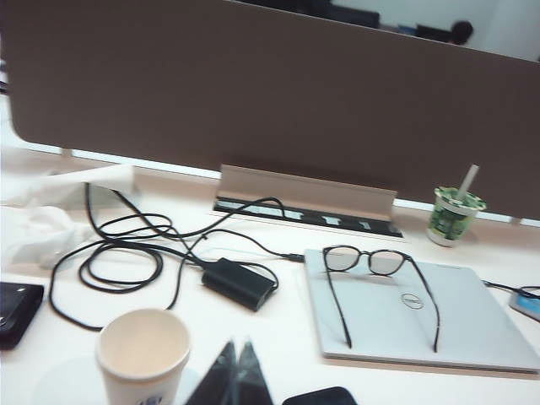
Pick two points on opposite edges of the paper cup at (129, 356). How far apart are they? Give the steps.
True size: about 7.1 cm
Edges: (95, 356), (189, 356)
Apparent size = 189 - 95 = 94 px
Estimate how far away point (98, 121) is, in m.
0.755
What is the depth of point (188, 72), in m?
0.704
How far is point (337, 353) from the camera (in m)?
0.452
